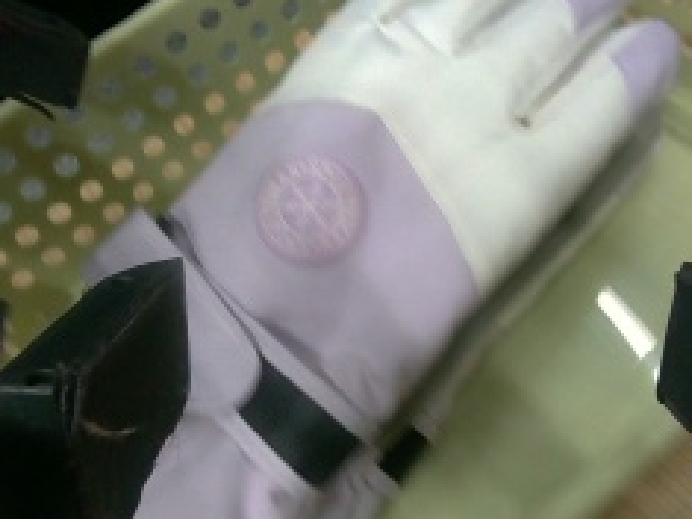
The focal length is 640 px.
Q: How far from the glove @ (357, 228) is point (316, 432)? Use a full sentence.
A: As the crow flies, point (316, 432) to the glove @ (357, 228) is 0.055 meters.
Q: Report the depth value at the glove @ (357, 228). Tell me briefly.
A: The glove @ (357, 228) lies at roughly 0.173 meters from the camera.
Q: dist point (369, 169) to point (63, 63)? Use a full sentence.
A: The actual distance between point (369, 169) and point (63, 63) is close to 0.089 meters.
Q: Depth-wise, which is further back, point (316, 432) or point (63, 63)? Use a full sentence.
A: Of point (316, 432) and point (63, 63), the one sitting further away is point (63, 63).
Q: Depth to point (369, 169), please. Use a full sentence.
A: The distance from the camera to point (369, 169) comes out to 0.176 meters.
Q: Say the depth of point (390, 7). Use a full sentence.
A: From the viewpoint of this photo, point (390, 7) is 0.199 meters away.
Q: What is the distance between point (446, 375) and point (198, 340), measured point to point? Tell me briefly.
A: Straight-line distance, point (446, 375) to point (198, 340): 0.076 meters.
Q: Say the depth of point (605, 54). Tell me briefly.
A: Point (605, 54) has a depth from the camera of 0.180 meters.
